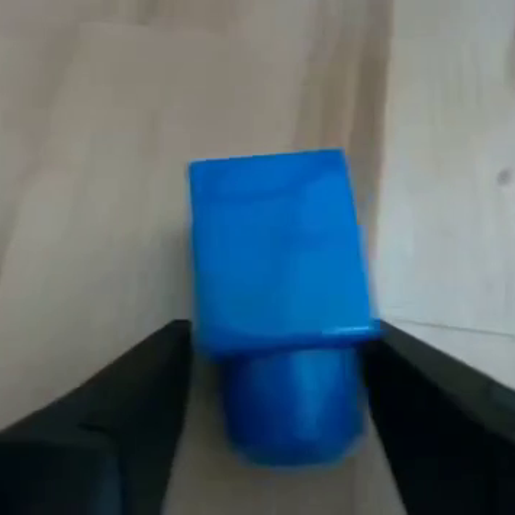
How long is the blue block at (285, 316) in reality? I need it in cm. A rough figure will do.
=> 6 centimetres
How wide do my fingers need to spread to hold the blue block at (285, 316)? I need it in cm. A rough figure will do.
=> 3 centimetres
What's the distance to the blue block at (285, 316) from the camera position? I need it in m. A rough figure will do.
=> 0.08 metres
